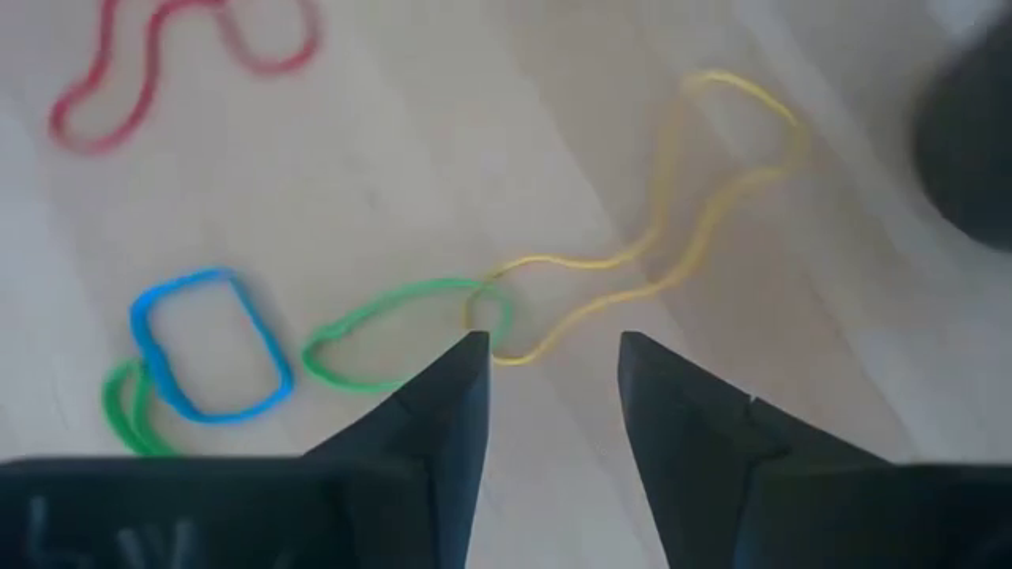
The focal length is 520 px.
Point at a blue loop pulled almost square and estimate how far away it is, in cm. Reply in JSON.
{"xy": [219, 274], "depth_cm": 19.4}
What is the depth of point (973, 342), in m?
0.172
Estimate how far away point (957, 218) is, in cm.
17.5
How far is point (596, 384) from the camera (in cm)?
17.9
